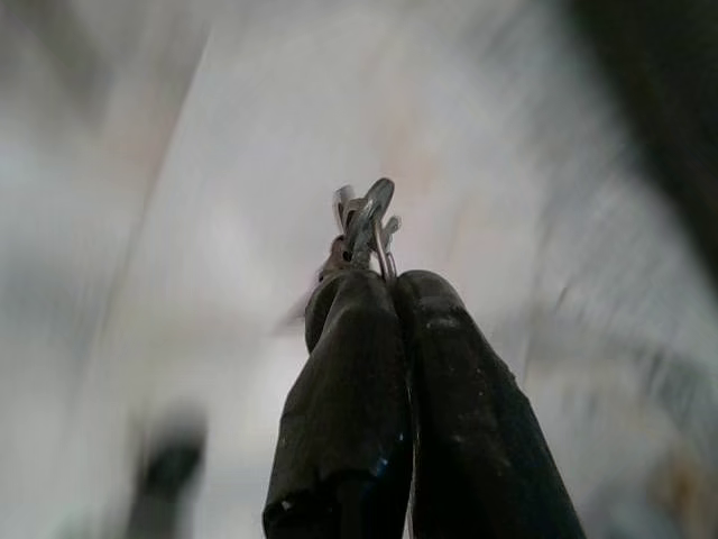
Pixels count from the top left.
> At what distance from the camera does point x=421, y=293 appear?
7.9 cm
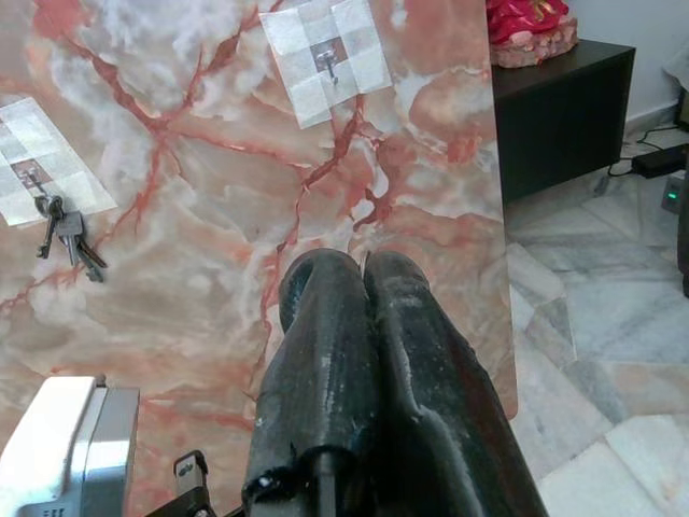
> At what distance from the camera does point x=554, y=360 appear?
106.5 cm
